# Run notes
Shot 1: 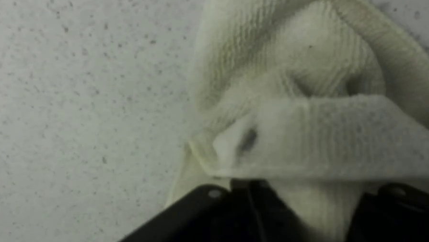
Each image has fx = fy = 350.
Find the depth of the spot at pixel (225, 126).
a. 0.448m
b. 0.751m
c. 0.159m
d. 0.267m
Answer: c
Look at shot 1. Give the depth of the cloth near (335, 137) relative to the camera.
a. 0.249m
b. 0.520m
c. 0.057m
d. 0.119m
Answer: d
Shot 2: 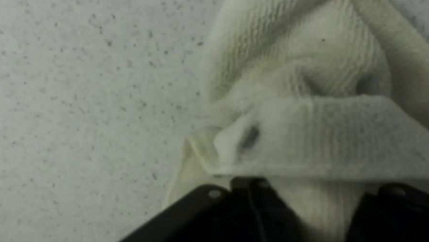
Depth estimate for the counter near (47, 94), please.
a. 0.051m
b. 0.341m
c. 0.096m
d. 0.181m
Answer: d
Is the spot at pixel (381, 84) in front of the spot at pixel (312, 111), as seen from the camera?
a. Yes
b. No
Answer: b
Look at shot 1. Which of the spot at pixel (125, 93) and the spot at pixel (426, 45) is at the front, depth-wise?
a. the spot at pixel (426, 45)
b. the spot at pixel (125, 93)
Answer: a
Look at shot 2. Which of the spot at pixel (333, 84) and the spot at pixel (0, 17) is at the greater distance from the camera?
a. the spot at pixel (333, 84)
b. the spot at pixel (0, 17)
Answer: b
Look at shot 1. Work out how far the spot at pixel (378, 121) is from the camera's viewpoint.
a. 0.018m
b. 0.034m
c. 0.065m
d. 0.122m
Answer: d
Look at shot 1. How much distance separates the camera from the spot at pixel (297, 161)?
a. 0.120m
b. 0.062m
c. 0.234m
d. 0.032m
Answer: a
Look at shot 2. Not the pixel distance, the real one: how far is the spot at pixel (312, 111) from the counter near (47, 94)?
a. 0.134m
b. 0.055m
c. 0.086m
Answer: a
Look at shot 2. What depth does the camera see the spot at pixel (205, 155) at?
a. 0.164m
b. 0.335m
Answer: a
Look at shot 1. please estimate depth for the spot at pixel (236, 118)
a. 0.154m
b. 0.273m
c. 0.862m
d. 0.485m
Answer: a
